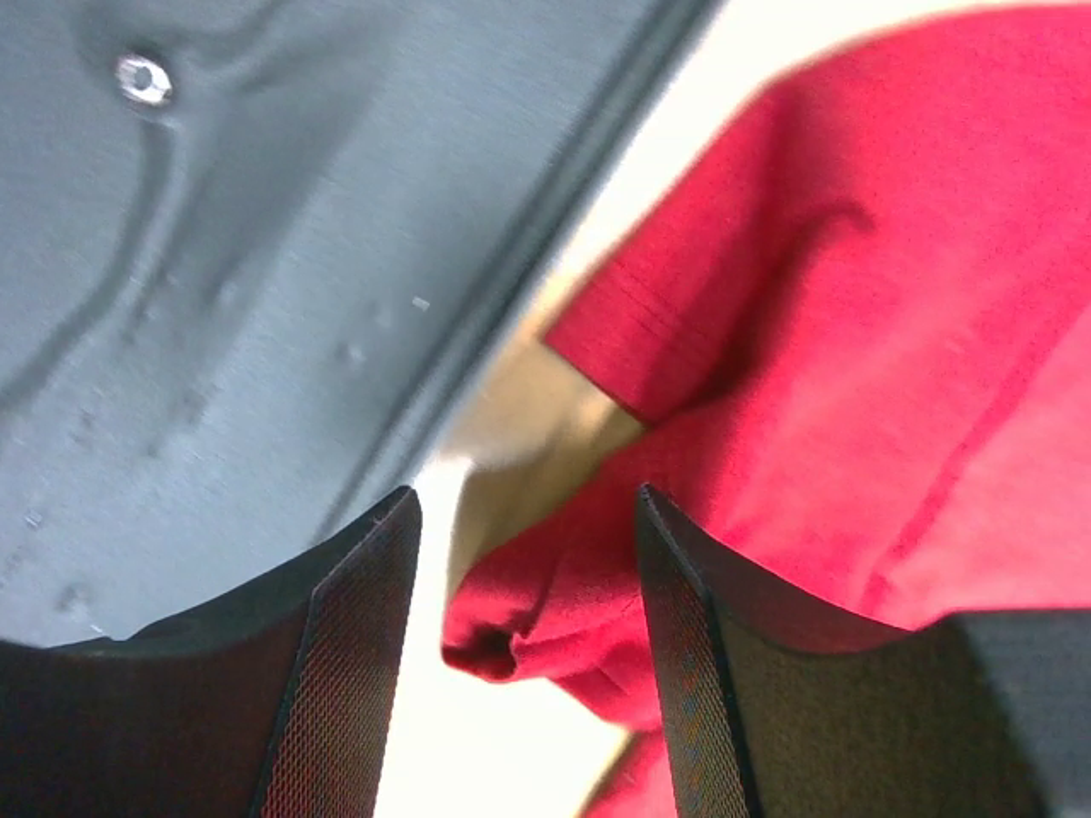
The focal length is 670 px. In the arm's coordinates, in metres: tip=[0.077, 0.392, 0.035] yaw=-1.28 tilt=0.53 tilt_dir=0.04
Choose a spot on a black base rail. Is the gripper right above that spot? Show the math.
Black base rail: at (258, 258)
Going straight down, the gripper lands at: (511, 452)
Error right in the picture: about -0.055 m
Error up in the picture: about 0.052 m
Picture right, in the arm's axes = (cos(yaw), sin(yaw)) = (cos(-1.28), sin(-1.28)) = (0.287, -0.958)
Picture up, in the arm's axes = (-sin(yaw), cos(yaw)) = (0.958, 0.287)
Move = error right * picture right + error up * picture up = -0.055 * (0.287, -0.958) + 0.052 * (0.958, 0.287) = (0.034, 0.068) m
New position = tip + move = (0.077, 0.392) + (0.034, 0.068) = (0.111, 0.460) m
Length of the move = sqrt(0.034^2 + 0.068^2) = 0.076 m
Lined up (within 0.02 m)? 0.076 >= 0.02, so no
